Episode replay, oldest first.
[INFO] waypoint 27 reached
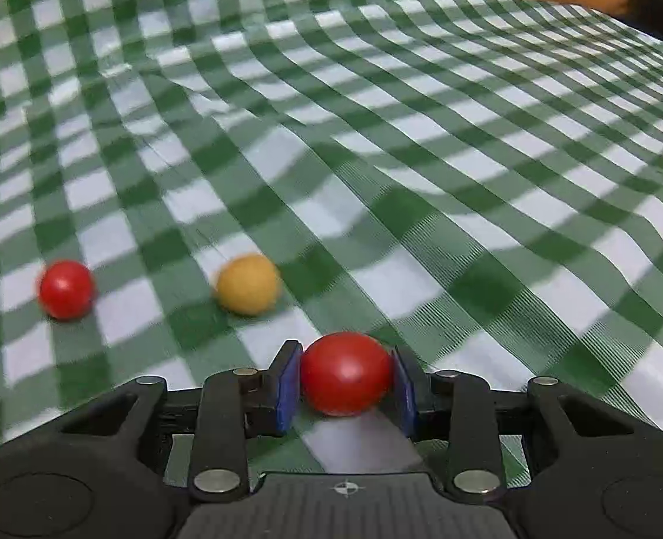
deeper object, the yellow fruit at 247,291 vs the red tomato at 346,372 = yellow fruit
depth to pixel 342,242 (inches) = 8.4
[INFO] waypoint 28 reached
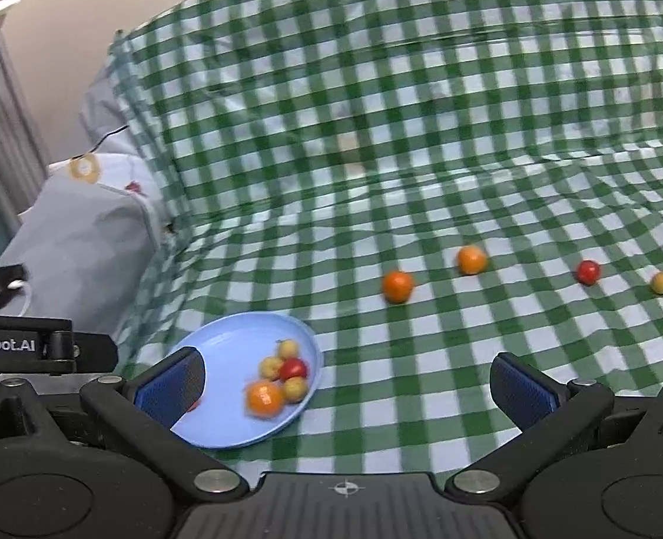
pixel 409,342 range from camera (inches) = 18.7
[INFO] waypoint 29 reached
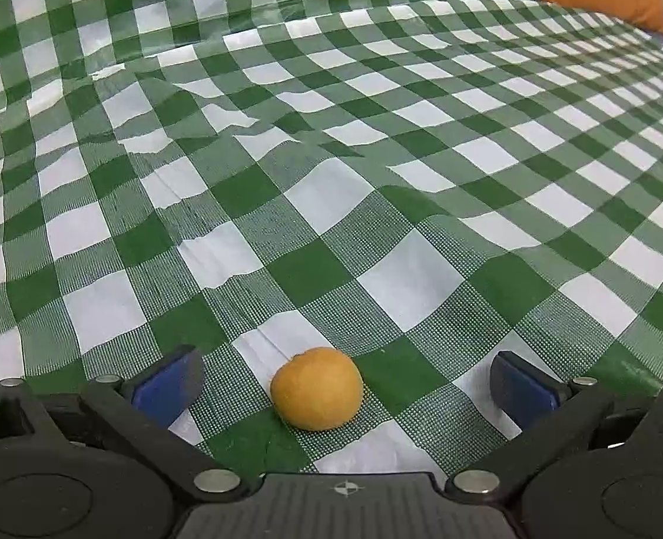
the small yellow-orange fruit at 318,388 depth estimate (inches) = 4.8
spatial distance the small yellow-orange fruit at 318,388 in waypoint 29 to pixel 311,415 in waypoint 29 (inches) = 0.3
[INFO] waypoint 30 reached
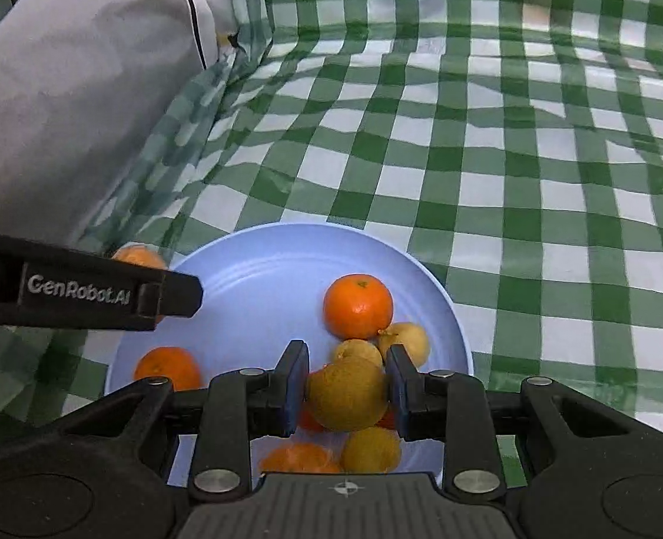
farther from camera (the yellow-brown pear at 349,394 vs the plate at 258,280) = plate
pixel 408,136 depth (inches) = 13.5
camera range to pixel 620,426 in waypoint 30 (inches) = 2.6
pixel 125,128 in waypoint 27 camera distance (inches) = 11.9
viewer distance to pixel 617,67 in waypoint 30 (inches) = 13.8
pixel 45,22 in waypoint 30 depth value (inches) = 11.4
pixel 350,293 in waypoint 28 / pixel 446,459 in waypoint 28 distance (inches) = 10.5
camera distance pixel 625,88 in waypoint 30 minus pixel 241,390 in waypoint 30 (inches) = 9.6
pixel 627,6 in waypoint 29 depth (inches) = 22.7
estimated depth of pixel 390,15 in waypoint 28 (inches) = 25.8
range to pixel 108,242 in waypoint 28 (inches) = 23.9
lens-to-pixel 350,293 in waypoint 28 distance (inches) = 22.3
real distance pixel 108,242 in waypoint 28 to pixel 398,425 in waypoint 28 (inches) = 19.3
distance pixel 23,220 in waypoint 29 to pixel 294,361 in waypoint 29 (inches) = 7.0
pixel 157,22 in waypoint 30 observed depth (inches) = 14.1
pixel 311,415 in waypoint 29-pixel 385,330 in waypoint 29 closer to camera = pixel 311,415 in waypoint 29
